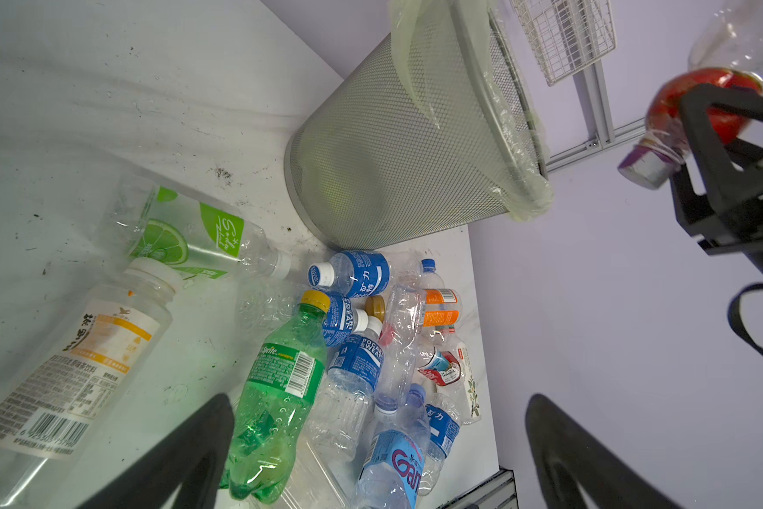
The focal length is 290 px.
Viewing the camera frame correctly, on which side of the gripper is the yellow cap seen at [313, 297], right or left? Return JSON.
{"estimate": "left"}
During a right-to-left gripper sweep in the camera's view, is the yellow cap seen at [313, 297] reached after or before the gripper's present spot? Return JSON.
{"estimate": "after"}
